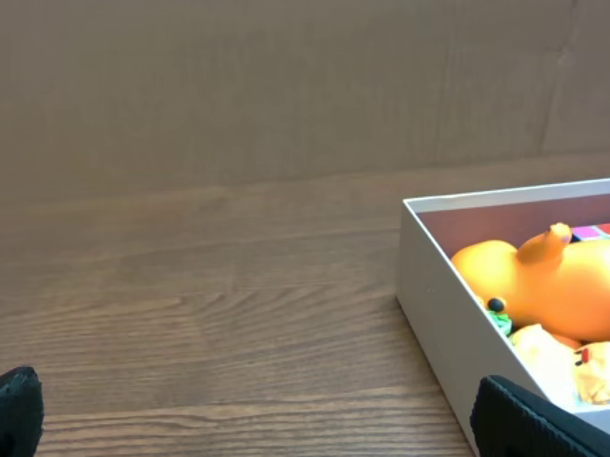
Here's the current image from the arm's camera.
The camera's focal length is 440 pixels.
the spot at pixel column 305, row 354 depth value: 32.9 cm.
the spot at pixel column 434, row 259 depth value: 28.9 cm.
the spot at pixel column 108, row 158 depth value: 56.8 cm.
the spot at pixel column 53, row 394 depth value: 29.9 cm.
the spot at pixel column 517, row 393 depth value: 8.6 cm.
